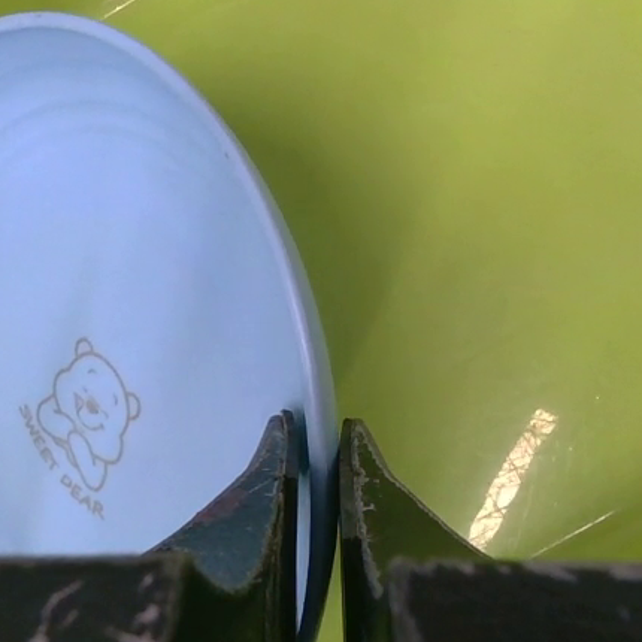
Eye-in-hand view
Looking at the picture, would you say the lime-green rectangular plastic basin at pixel x=621, y=182 is left or right of the blue plate at pixel x=67, y=345?
A) left B) right
-> B) right
If the robot picked up the blue plate at pixel x=67, y=345 and carried it over to the lime-green rectangular plastic basin at pixel x=621, y=182, would it move up or down in the image?
A) down B) up
-> B) up
